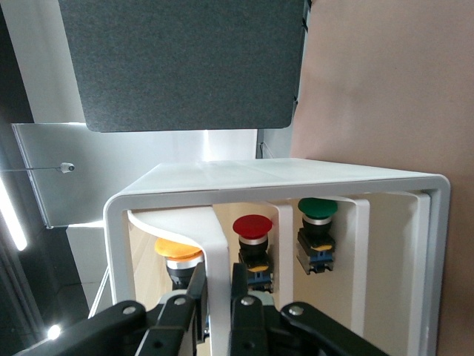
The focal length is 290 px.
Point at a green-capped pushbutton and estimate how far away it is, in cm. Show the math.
Pixel: (318, 209)
Opposite edges: (298, 208), (337, 208)
Size in pixels = 337 - 298 = 39 px
Actual size ~ 3.7 cm
Distance = focal length * actual size / size in pixels = 290 * 3.7 / 39 = 27.5 cm
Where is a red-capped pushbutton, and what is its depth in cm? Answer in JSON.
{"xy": [250, 226], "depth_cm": 28.3}
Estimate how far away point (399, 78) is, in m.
0.32
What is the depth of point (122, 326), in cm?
10.3
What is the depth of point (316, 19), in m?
0.53
